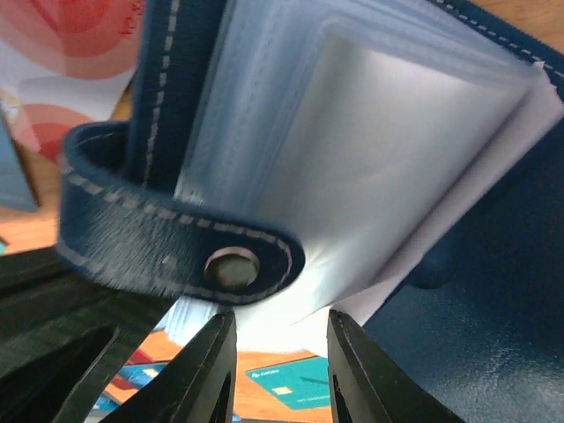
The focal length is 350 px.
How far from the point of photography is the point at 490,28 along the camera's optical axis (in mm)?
69

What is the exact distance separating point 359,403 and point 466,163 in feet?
0.19

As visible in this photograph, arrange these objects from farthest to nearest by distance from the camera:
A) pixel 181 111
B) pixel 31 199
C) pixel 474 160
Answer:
pixel 31 199, pixel 474 160, pixel 181 111

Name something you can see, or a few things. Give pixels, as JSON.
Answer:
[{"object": "navy cover", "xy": [493, 291]}, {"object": "clear sleeves", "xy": [371, 159]}]

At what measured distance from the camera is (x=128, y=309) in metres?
0.08

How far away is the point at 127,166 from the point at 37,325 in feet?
0.11

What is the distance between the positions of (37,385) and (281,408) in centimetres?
17.5

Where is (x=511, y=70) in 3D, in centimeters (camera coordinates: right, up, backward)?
(4.8, 2.8, -7.0)

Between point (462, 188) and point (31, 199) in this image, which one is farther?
point (31, 199)

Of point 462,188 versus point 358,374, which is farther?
point 462,188

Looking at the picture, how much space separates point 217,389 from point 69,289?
0.127 feet

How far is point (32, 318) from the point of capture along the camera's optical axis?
0.06 m

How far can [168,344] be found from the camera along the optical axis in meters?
0.19

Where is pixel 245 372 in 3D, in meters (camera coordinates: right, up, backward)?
(-0.020, -0.094, -0.198)

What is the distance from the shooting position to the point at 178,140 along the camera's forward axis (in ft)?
0.21

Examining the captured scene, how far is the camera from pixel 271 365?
0.19m

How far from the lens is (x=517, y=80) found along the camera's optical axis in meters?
0.07

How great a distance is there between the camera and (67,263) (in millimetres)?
60
